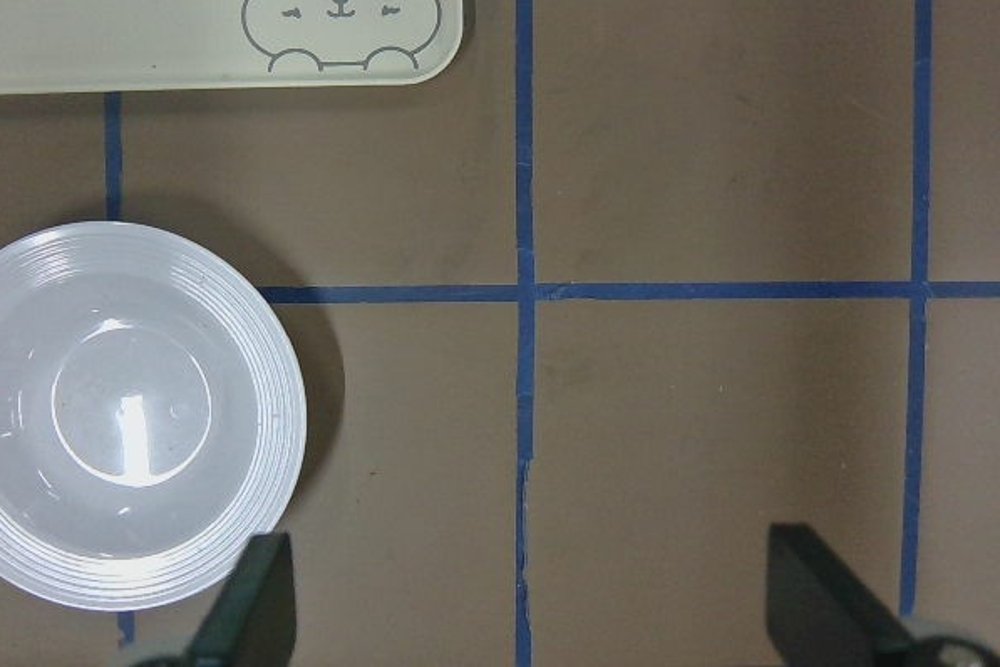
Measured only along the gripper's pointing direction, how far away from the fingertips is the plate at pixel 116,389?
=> 30.4 cm
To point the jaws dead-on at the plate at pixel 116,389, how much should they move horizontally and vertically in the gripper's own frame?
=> 22.4 cm to the left, then 5.1 cm down
